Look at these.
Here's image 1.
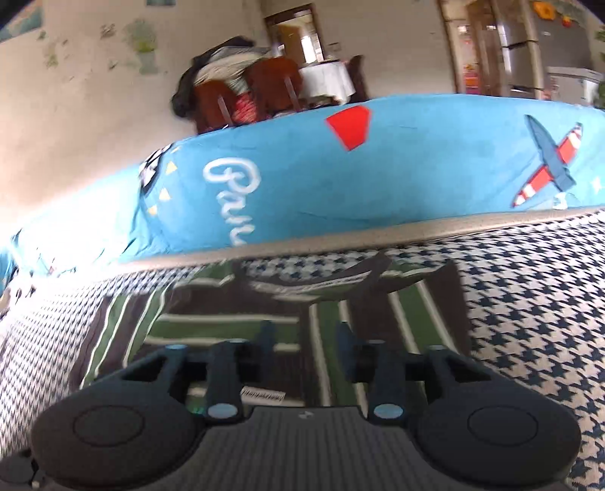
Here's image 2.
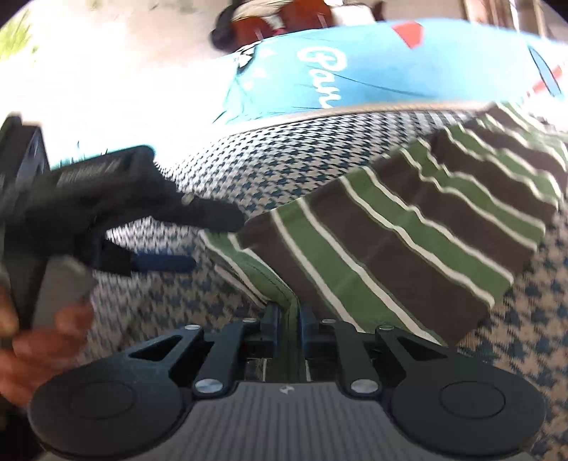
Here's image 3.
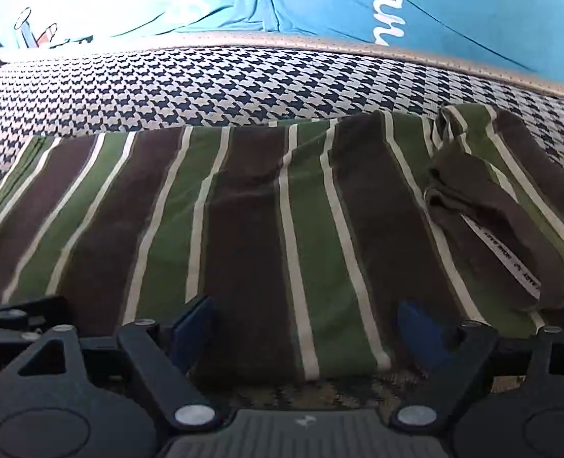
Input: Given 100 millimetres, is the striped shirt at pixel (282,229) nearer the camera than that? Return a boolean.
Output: False
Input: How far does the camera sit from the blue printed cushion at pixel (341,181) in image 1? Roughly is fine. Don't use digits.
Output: Three hundred forty-nine millimetres
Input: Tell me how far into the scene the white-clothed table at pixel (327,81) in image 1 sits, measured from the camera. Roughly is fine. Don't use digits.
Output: One thousand five hundred forty-two millimetres
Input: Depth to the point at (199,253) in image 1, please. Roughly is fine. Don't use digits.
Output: Four hundred thirteen millimetres
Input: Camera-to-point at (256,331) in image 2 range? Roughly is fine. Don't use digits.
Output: Ninety-four millimetres
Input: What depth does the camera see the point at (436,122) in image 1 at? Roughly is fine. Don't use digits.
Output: Three hundred millimetres
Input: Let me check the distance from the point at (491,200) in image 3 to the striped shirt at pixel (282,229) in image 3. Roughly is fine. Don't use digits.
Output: One hundred nine millimetres
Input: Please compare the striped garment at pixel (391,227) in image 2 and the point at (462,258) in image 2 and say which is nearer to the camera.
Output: The point at (462,258) in image 2
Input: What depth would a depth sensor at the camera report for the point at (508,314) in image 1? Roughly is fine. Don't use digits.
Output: Two hundred millimetres
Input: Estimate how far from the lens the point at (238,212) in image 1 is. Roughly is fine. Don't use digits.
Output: Three hundred eighty-nine millimetres
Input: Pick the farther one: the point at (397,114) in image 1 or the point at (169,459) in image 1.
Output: The point at (397,114) in image 1
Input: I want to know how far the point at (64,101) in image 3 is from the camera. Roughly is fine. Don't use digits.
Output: Three hundred sixty-five millimetres
